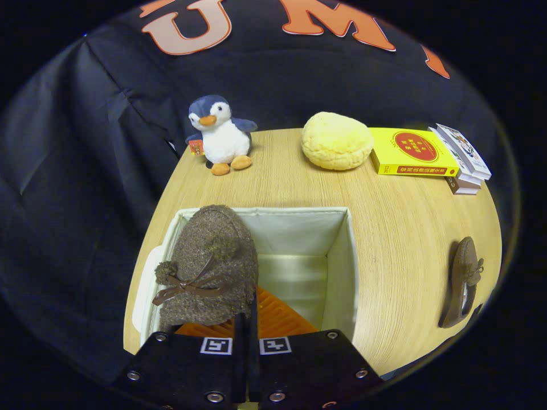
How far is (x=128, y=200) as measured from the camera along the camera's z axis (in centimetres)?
65.1

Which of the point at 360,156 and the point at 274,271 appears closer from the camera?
the point at 274,271

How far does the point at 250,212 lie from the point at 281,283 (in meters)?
0.162

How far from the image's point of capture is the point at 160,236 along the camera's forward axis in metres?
0.367

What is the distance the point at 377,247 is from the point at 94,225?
2.807 feet

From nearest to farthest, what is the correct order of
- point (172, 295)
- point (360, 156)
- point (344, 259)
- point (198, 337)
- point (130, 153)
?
point (198, 337)
point (172, 295)
point (344, 259)
point (360, 156)
point (130, 153)

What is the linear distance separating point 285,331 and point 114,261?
2.564 feet

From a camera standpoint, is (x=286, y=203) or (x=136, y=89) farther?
(x=136, y=89)

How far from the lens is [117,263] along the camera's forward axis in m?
0.520

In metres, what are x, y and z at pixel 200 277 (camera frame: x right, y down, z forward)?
(-0.045, 0.053, 0.104)

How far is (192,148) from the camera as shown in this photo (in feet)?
1.428

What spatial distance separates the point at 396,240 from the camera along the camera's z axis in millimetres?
308

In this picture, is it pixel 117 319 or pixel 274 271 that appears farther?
pixel 117 319

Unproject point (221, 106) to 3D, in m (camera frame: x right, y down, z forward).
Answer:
(-0.104, -0.253, 0.348)

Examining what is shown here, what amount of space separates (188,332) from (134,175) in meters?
0.819

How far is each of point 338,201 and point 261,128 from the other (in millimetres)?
472

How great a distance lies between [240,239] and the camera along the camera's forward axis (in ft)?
0.433

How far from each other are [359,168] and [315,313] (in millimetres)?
377

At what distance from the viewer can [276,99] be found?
549 millimetres

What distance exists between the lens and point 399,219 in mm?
332

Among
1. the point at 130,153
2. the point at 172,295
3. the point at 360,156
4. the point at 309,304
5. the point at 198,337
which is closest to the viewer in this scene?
the point at 198,337

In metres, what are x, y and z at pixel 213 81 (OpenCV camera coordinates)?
(-0.186, -0.506, 0.495)

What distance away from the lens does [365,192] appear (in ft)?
1.261
